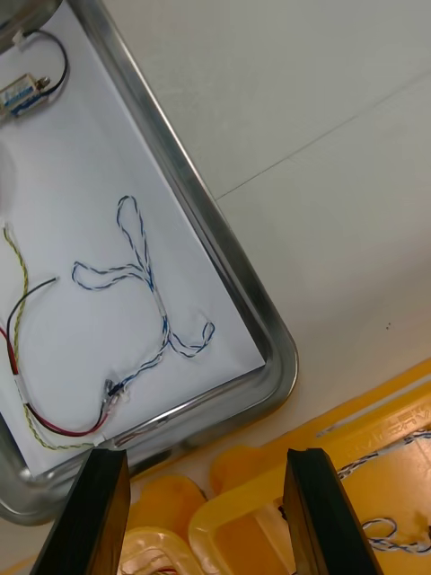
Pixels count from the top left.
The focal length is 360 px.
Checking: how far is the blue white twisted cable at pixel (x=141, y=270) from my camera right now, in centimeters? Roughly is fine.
26
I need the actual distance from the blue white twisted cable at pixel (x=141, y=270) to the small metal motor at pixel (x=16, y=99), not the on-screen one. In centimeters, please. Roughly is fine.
15
